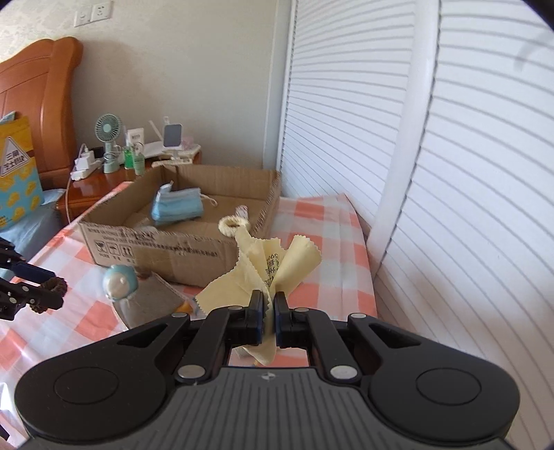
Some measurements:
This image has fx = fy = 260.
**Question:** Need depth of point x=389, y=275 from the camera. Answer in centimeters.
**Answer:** 37.6 cm

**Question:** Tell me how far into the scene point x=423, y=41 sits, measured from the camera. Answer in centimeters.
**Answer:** 21.7 cm

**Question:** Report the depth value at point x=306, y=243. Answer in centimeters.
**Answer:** 14.9 cm

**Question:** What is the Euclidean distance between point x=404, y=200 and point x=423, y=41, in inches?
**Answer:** 9.2 in

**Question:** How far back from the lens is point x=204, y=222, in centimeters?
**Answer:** 40.9 cm

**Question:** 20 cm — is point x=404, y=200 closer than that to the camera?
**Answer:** No

